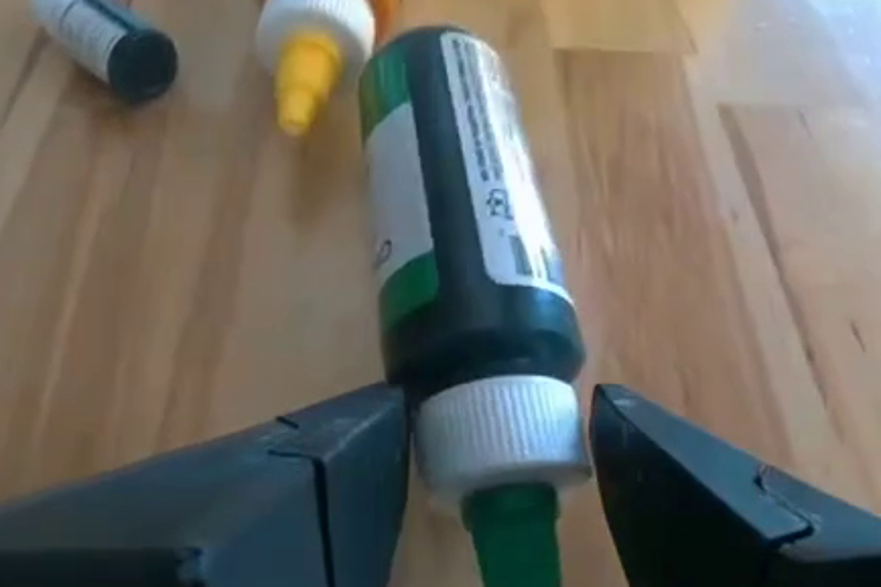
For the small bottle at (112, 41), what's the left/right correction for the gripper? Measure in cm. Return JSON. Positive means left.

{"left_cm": 9.2}

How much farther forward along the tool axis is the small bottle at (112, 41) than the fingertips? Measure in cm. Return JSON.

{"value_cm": 7.4}

